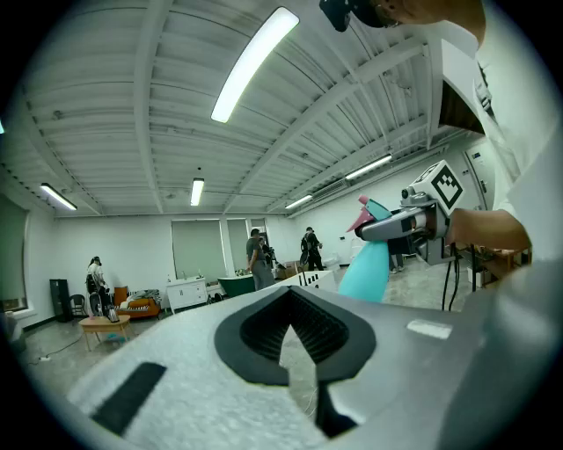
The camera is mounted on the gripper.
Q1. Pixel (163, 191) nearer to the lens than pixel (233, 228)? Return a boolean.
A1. true

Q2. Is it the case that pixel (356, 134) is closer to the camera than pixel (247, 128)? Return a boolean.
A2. false

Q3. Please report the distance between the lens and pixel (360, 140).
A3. 7.3 ft

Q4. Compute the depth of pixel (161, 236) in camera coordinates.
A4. 9.8 ft

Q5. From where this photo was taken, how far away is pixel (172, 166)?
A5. 6.0 ft

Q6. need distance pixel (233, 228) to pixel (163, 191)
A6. 8.3 ft

